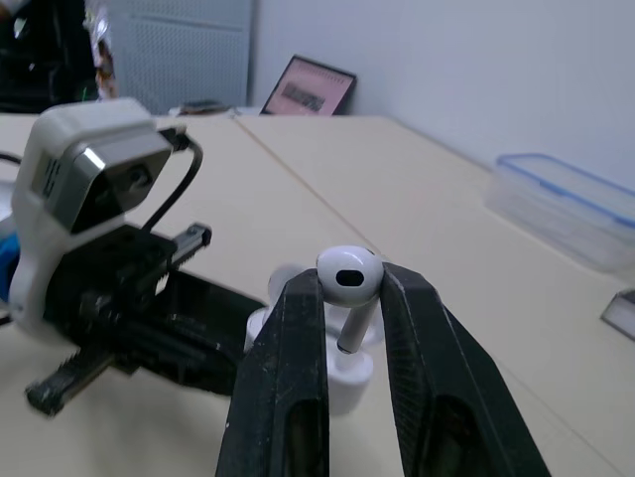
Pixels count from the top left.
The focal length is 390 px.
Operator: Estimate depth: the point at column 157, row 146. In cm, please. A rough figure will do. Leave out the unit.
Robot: 16
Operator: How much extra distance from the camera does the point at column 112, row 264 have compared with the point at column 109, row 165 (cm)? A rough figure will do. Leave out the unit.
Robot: 3
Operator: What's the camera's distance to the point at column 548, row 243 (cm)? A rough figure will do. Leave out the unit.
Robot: 53
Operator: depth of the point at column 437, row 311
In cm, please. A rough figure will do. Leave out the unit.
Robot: 7
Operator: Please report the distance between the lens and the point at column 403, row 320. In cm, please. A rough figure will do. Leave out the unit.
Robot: 7
